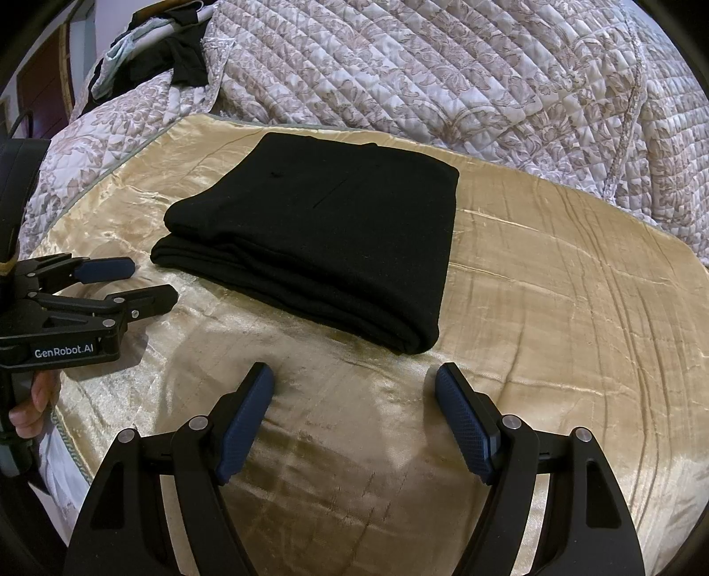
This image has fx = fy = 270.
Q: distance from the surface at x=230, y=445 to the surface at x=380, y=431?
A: The real-world distance between the surface at x=230, y=445 and the surface at x=380, y=431 is approximately 2.1 inches.
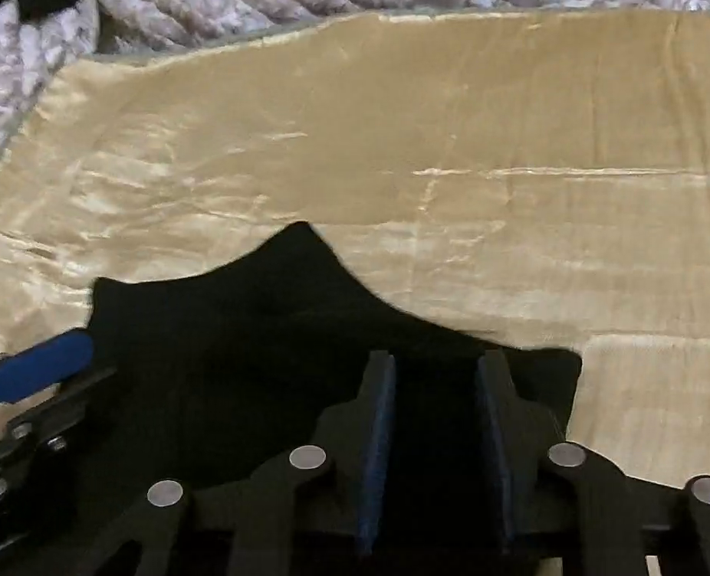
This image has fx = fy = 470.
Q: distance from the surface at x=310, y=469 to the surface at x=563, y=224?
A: The real-world distance between the surface at x=310, y=469 and the surface at x=563, y=224 is approximately 4.6 inches.
